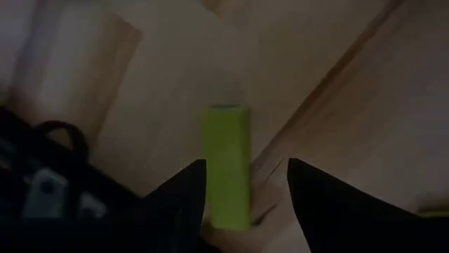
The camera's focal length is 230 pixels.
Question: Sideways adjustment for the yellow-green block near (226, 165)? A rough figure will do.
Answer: 1 cm to the left

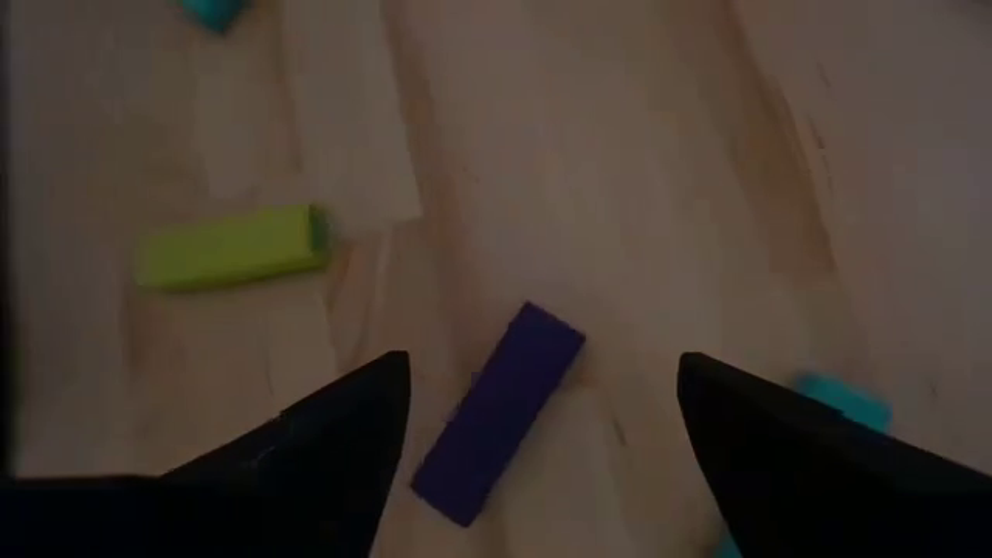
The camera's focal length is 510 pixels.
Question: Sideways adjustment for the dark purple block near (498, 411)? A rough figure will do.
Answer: 1 cm to the left

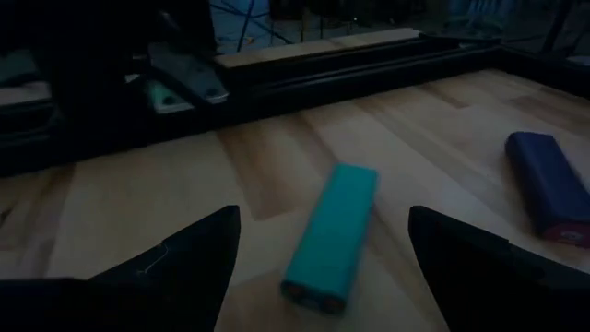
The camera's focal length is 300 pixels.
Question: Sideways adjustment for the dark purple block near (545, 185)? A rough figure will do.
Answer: 11 cm to the right

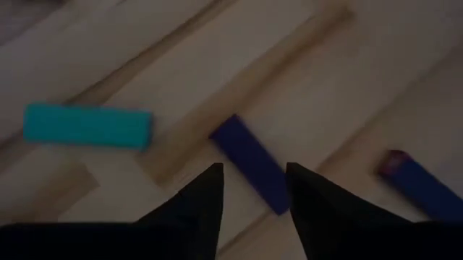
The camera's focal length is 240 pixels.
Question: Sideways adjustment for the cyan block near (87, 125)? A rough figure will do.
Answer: 10 cm to the left

